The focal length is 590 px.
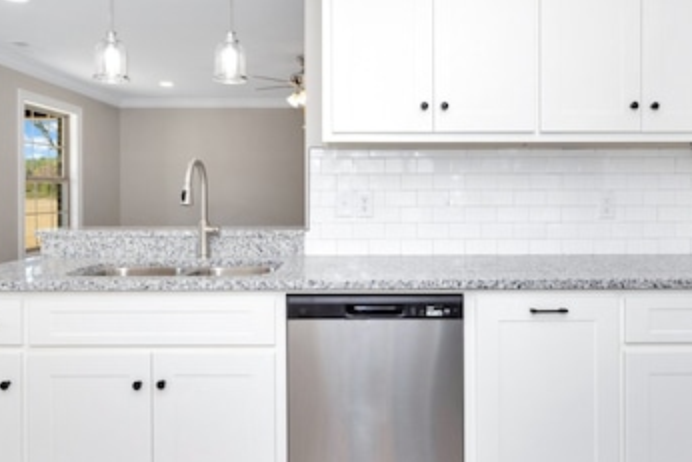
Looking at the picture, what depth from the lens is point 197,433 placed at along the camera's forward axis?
1.98 metres

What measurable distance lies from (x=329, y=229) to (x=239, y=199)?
513 centimetres

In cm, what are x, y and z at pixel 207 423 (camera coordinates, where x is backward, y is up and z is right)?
(-198, -62, -45)

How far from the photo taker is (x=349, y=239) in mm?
2595

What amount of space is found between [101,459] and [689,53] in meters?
2.53

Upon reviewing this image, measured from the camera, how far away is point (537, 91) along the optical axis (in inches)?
86.3

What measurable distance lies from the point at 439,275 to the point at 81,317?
1.19 meters

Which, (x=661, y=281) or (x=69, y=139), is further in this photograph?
(x=69, y=139)

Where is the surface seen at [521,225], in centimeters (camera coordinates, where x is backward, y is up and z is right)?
(-256, 3, 76)

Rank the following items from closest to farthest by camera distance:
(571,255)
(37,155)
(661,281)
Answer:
(661,281), (571,255), (37,155)

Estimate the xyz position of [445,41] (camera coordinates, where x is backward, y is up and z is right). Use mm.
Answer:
(-2188, 724, 376)

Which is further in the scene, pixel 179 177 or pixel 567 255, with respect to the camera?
pixel 179 177

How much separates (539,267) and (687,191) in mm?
907

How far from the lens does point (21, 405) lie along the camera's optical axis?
1977 mm

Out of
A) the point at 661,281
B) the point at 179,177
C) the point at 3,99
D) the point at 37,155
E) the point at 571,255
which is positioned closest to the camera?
the point at 661,281

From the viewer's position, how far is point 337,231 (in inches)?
102

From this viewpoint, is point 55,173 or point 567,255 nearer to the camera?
point 567,255

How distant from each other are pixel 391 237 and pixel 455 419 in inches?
34.2

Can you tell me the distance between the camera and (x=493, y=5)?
2.18 m

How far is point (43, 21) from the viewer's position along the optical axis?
400cm

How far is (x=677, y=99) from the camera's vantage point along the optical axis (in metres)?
2.17

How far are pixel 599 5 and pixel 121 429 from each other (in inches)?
89.2

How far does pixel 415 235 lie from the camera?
2580mm
